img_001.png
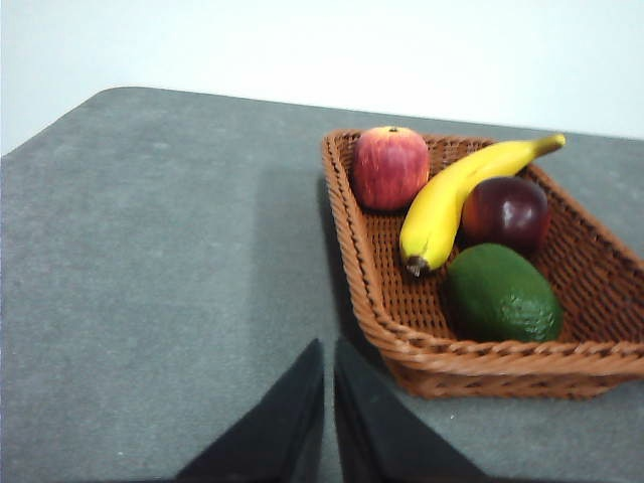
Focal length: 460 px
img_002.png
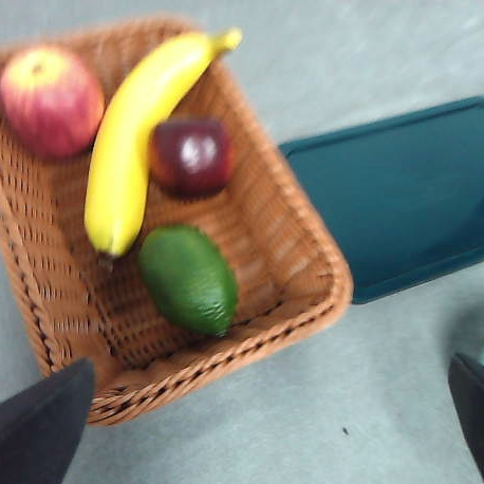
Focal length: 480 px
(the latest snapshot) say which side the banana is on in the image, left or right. left
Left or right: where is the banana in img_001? right
